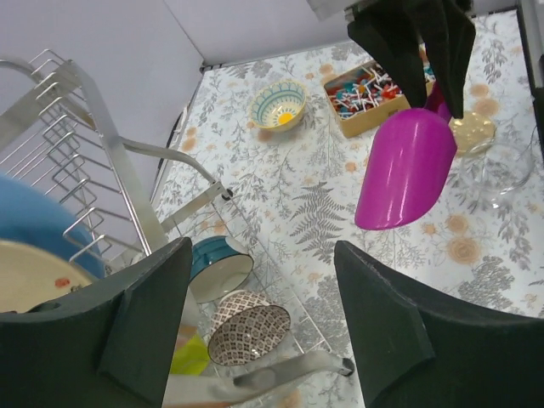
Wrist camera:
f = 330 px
> how wide would u say the purple scoop is
Report lengths in centimeters.
5.2
> Report the depth value at the purple scoop. Report lengths in centimeters.
22.1
> what depth is the patterned bowl at (276,110) at
Report lengths in centimeters.
72.0
